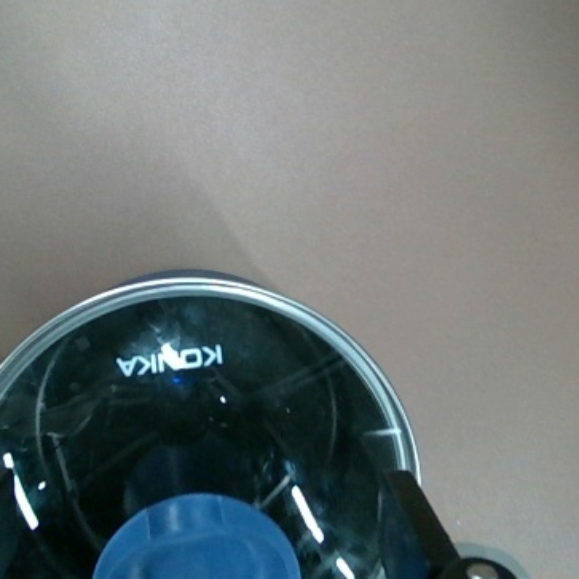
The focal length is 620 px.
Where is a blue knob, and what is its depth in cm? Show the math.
Position in the image: (196, 568)
Opposite edges: (99, 558), (295, 558)
Size in the image = 295 - 99 = 196 px
Actual size ≈ 5.8 cm
Distance from the camera = focal length × actual size / size in the image = 620 × 5.8 / 196 = 18.3 cm
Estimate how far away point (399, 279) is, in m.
0.314
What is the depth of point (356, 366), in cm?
22.0
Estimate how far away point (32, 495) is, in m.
0.224
